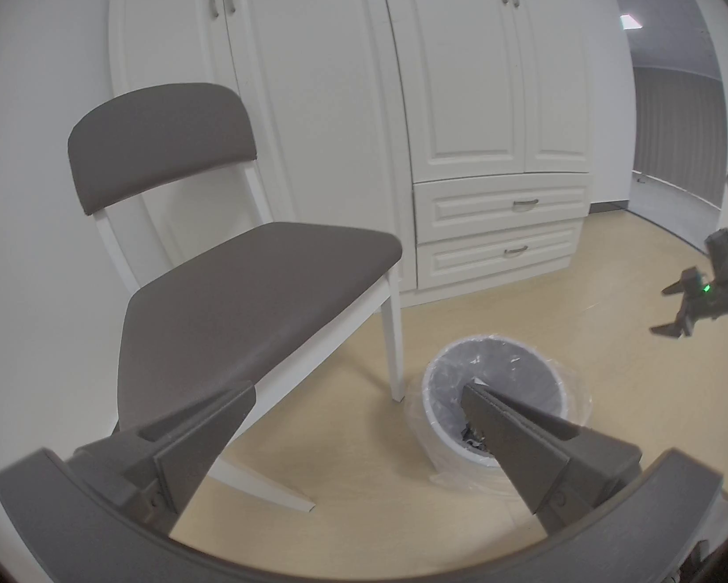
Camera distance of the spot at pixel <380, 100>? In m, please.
0.455 meters.

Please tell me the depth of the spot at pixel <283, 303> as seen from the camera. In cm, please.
The depth is 22.2 centimeters.

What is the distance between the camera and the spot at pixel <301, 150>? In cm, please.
Its depth is about 50.2 centimeters.

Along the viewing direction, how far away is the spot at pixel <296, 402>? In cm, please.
About 59.1 centimeters from the camera.

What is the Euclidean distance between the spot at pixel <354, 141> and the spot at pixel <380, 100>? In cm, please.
Roughly 12.5 centimeters in a straight line.

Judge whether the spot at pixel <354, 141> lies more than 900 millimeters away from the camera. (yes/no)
No.

